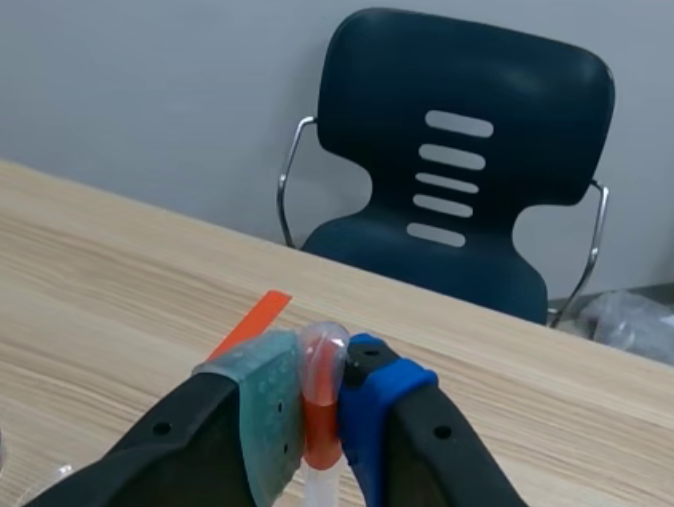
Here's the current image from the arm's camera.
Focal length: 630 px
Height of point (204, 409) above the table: 9.1 inches
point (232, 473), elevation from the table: 8.7 inches
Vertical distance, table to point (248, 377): 9.1 inches
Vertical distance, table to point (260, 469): 8.4 inches
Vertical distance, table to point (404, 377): 9.1 inches
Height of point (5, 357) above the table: 0.0 inches
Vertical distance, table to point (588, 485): 0.0 inches
